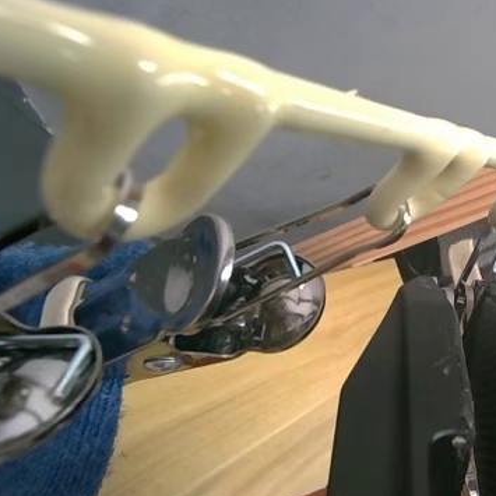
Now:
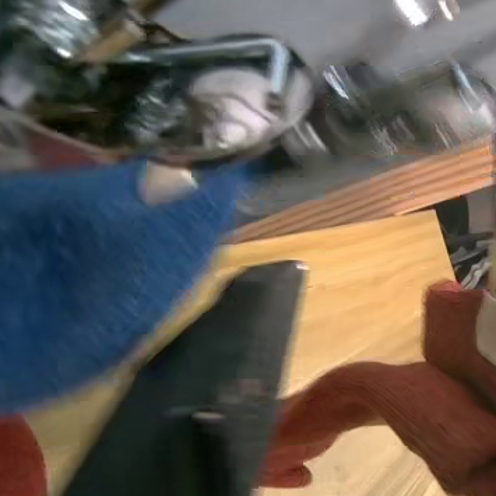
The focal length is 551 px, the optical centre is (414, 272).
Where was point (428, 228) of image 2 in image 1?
[388, 277]
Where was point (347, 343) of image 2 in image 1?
[304, 398]
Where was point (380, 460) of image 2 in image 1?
out of view
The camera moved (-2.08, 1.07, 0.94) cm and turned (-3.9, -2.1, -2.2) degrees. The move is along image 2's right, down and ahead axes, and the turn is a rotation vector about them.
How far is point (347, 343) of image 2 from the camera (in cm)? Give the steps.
Match in image 1: (304, 398)
Lens distortion: small
With the camera's turn undone = (304, 398) rotated by (3.9, 2.1, 2.2) degrees = (322, 355)
Parallax in x = 322 − 347 = -25 px
Pixels from centre = 322 − 414 = -92 px
Depth = (focal length × move right − pixels from centre × move ahead) / parallax = (551 × (-2.08) − (-92) × 0.94) / (-25) = (-1146.08 − (-86.48)) / (-25) = -1059.6 / (-25) = 42.4 cm
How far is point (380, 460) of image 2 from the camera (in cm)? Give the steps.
Match in image 1: out of view, so can't triangulate
Estimated depth ≈ 40.8 cm
